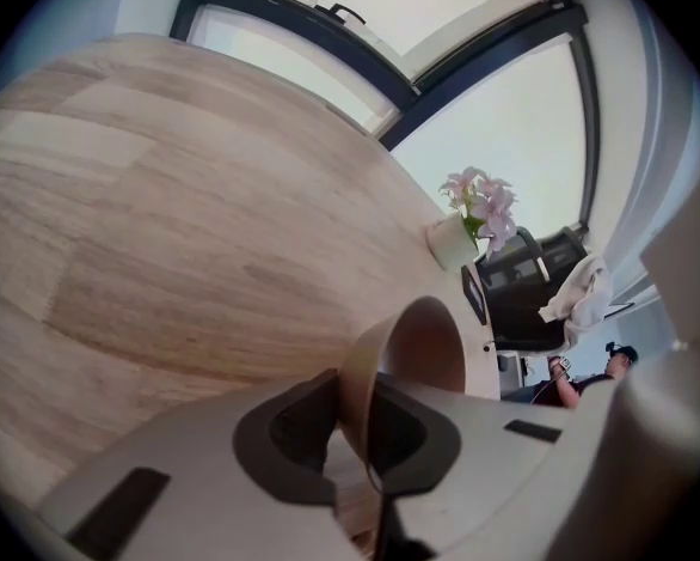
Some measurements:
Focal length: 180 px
* **distance to the point at x=472, y=256 minus distance to the point at x=269, y=166:** 17 centimetres
* **the point at x=472, y=256 to the point at x=436, y=150 straight line:** 64 centimetres
* **the point at x=307, y=273–the point at x=269, y=166 distance:** 12 centimetres
